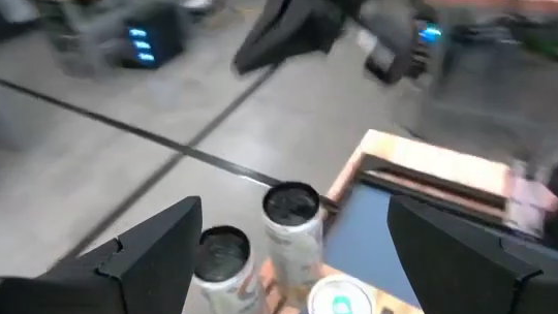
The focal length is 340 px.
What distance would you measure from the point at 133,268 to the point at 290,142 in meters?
2.118

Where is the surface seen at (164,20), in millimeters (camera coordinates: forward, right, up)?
(2957, -1034, 1238)

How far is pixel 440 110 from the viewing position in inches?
80.35

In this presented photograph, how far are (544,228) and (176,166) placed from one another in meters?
1.852

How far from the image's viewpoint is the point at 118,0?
291.7cm

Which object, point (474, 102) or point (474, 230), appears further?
point (474, 102)

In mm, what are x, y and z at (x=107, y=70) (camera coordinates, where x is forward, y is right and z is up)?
(3242, -1708, 861)

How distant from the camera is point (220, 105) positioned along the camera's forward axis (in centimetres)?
258.4

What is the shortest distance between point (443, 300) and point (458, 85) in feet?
7.823

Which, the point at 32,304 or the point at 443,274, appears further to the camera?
the point at 443,274

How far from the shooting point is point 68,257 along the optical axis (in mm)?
1645

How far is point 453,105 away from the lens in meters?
1.989

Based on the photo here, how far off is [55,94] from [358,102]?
8.929 feet

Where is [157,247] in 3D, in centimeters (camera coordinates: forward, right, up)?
(7.2, -2.7, -2.0)

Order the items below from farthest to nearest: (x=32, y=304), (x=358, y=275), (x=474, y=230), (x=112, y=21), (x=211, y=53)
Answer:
1. (x=211, y=53)
2. (x=112, y=21)
3. (x=358, y=275)
4. (x=474, y=230)
5. (x=32, y=304)

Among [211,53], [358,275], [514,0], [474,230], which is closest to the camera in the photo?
[474,230]

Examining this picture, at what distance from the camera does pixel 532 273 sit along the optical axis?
6.1 centimetres

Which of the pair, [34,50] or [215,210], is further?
[34,50]

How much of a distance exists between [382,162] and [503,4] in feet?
3.626

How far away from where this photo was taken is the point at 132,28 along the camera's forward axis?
2.846 metres

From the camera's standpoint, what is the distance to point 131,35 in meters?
2.903

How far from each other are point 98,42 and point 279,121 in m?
1.830

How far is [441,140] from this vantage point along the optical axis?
196.9 cm
